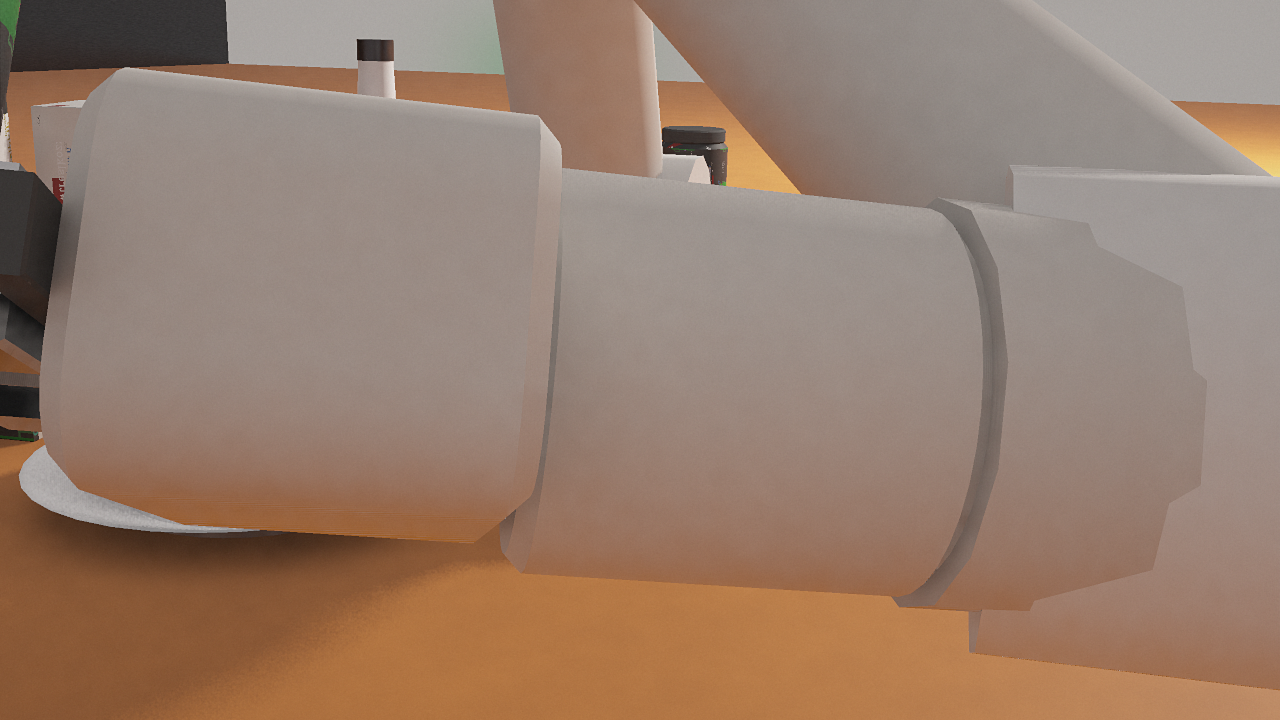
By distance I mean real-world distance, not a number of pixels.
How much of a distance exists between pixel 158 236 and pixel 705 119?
342.5cm

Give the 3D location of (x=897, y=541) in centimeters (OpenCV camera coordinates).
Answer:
(4.1, 2.9, 21.2)

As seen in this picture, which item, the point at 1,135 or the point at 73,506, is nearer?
the point at 73,506

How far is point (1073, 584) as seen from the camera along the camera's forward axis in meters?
0.220

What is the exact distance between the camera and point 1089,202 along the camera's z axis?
0.762ft

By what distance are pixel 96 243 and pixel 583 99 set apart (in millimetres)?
471

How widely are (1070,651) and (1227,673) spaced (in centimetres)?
2.6

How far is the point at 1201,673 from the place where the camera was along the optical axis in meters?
0.233

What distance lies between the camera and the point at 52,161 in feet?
4.130

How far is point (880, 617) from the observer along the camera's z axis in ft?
1.935

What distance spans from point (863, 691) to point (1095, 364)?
343 millimetres

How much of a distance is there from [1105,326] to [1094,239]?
0.065 ft

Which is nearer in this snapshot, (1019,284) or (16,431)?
(1019,284)

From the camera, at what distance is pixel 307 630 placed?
56.4cm

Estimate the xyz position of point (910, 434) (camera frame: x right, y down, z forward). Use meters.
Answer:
(0.041, 0.011, 0.204)

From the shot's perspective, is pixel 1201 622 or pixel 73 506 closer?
pixel 1201 622

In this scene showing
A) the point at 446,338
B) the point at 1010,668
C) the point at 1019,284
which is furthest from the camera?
the point at 1010,668

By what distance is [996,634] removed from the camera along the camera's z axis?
236mm

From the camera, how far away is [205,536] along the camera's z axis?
0.656m

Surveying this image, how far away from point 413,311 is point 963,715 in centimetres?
39.8

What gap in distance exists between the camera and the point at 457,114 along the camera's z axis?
7.05 inches

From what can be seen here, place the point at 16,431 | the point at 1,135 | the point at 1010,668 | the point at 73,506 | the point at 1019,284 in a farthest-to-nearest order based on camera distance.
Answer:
the point at 1,135, the point at 16,431, the point at 73,506, the point at 1010,668, the point at 1019,284

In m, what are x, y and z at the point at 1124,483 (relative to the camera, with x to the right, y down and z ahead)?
(0.075, 0.019, 0.208)
